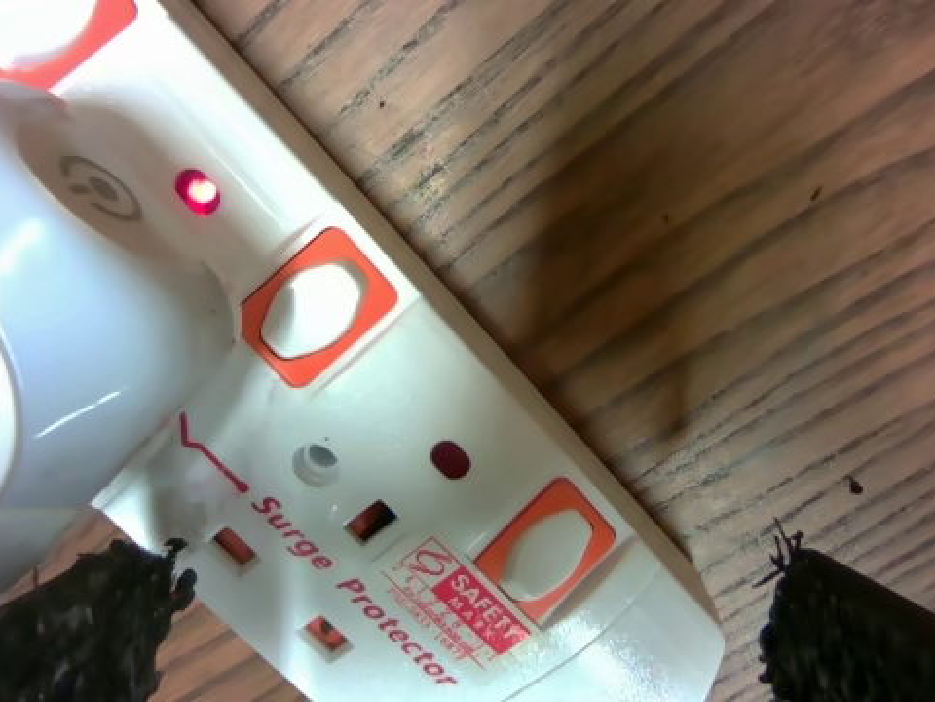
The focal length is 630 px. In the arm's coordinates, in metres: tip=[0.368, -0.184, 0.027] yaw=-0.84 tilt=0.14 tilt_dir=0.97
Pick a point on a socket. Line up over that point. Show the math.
Socket: pixel (443, 511)
Going straight down, the gripper lands at: (476, 546)
Offset right in the image ~ -0.005 m
Offset up in the image ~ 0.006 m
Image right, in the arm's axes = (cos(yaw), sin(yaw)) = (cos(-0.84), sin(-0.84)) = (0.667, -0.745)
Image up, in the arm's axes = (-sin(yaw), cos(yaw)) = (0.745, 0.667)
Move = offset right * image right + offset up * image up = -0.005 * (0.667, -0.745) + 0.006 * (0.745, 0.667) = (0.001, 0.008) m
Goal = tip + move = (0.368, -0.184) + (0.001, 0.008) = (0.369, -0.176) m
Length of the move = sqrt(0.001**2 + 0.008**2) = 0.008 m
Lined up before moving (within 0.02 m)? 0.008 < 0.02, so yes
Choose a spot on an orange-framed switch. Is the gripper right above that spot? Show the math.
Orange-framed switch: pixel (544, 546)
Going straight down, the gripper lands at: (476, 546)
Offset right in the image ~ 0.011 m
Offset up in the image ~ -0.001 m
Image right, in the arm's axes = (cos(yaw), sin(yaw)) = (cos(-0.84), sin(-0.84)) = (0.667, -0.745)
Image up, in the arm's axes = (-sin(yaw), cos(yaw)) = (0.745, 0.667)
Move = offset right * image right + offset up * image up = 0.011 * (0.667, -0.745) + (-0.001) * (0.745, 0.667) = (0.007, -0.009) m
Goal = tip + move = (0.368, -0.184) + (0.007, -0.009) = (0.375, -0.193) m
Length of the move = sqrt(0.007**2 + (-0.009)**2) = 0.011 m
Lined up (within 0.02 m)? 0.011 < 0.02, so yes
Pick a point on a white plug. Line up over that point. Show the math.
White plug: pixel (34, 293)
Going straight down, the gripper lands at: (476, 546)
Offset right in the image ~ -0.042 m
Offset up in the image ~ 0.048 m
Image right, in the arm's axes = (cos(yaw), sin(yaw)) = (cos(-0.84), sin(-0.84)) = (0.667, -0.745)
Image up, in the arm's axes = (-sin(yaw), cos(yaw)) = (0.745, 0.667)
Move = offset right * image right + offset up * image up = -0.042 * (0.667, -0.745) + 0.048 * (0.745, 0.667) = (0.008, 0.063) m
Goal = tip + move = (0.368, -0.184) + (0.008, 0.063) = (0.376, -0.121) m
Length of the move = sqrt(0.008**2 + 0.063**2) = 0.064 m
Lined up before moving (within 0.02 m)? 0.064 >= 0.02, so no
